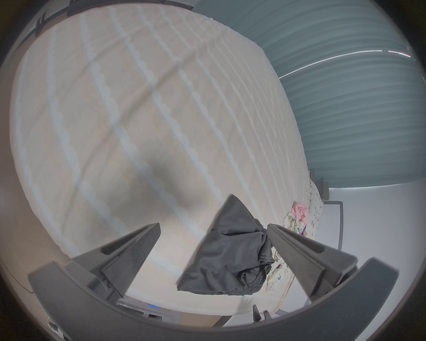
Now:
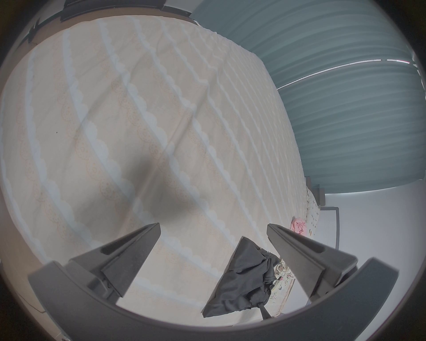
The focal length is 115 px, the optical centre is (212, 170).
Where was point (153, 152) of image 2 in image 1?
[140, 84]
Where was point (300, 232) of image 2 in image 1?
[302, 218]
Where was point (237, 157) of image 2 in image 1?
[225, 110]
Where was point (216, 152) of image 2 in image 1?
[201, 98]
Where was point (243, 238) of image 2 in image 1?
[231, 195]
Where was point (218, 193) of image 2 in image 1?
[200, 133]
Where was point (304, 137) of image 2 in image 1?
[307, 127]
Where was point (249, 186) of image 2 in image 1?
[238, 141]
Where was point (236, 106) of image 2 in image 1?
[226, 72]
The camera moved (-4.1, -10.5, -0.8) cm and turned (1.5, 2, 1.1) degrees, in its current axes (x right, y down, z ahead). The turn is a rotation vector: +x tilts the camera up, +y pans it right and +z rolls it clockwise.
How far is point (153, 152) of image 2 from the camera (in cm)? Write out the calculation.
Match in image 1: (140, 84)
Lens distortion: too large to triangulate
Estimated depth ≈ 14.4 cm
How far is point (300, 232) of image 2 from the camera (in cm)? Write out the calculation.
Match in image 1: (302, 218)
Lens distortion: too large to triangulate
Estimated depth ≈ 54.1 cm
